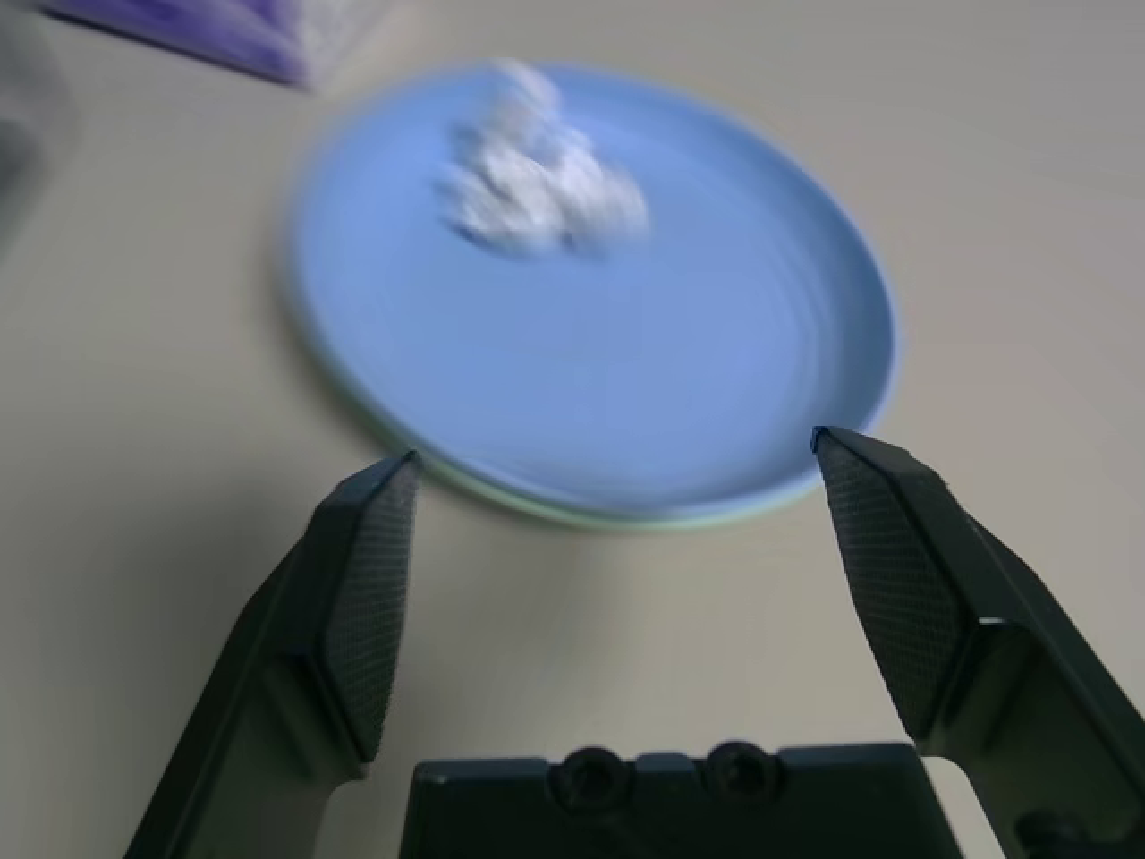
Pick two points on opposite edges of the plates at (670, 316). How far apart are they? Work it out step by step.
Actual span: about 19.9 cm
Edges: (292, 229), (894, 368)
Span in the image = sqrt((894 - 292)^2 + (368 - 229)^2) = 618 px
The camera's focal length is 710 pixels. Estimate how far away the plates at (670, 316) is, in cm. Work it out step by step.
Depth = focal length * actual span / span in the image = 710 * 19.9 / 618 = 22.9 cm
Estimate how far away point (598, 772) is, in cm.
6.4
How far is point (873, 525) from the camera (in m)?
0.100
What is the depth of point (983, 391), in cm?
26.8
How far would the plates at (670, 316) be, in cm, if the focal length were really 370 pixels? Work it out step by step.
Depth = focal length * actual span / span in the image = 370 * 19.9 / 618 = 11.9 cm
